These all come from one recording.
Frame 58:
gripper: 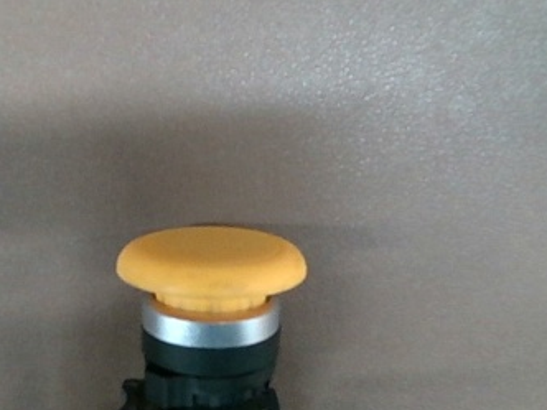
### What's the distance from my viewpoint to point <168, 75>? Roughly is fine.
15 cm.

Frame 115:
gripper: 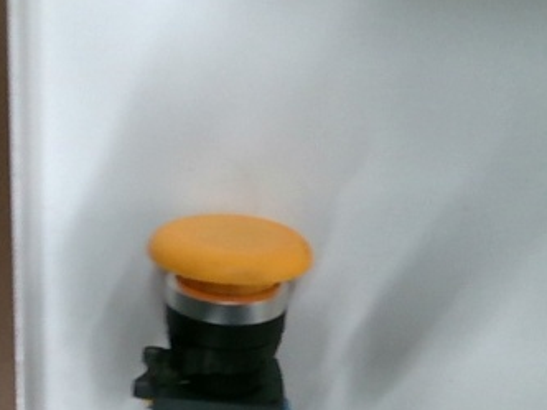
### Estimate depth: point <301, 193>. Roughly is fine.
19 cm.

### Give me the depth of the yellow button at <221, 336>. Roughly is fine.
18 cm.

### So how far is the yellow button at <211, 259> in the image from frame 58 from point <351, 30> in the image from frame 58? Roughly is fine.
6 cm.

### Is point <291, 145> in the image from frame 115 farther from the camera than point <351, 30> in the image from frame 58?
Yep.

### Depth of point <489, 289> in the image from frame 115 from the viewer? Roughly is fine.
20 cm.

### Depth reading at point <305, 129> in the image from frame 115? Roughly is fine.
19 cm.

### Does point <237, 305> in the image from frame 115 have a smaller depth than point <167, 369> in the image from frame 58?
Nope.

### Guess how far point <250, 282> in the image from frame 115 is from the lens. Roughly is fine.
18 cm.

